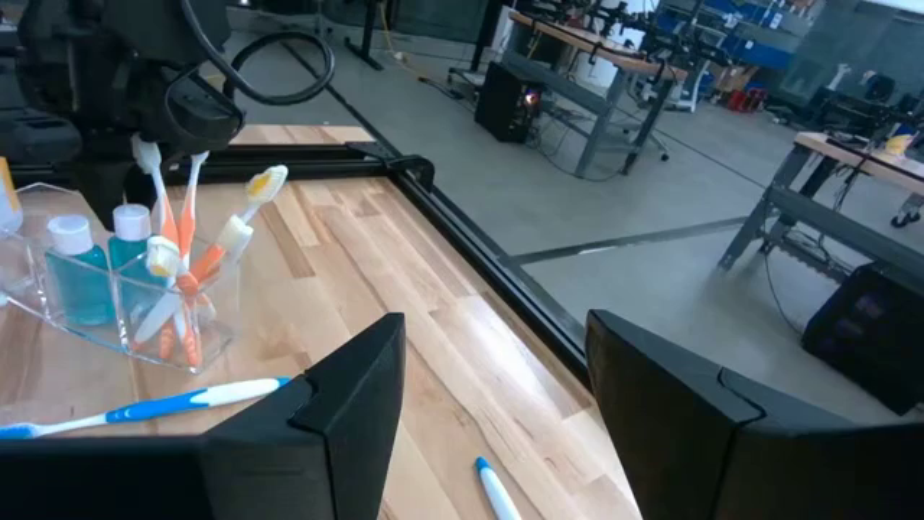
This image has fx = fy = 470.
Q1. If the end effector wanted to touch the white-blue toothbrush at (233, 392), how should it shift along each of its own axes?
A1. Left: 17.9 cm, down: 16.1 cm, forward: 19.3 cm

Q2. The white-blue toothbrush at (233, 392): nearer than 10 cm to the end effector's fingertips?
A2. No

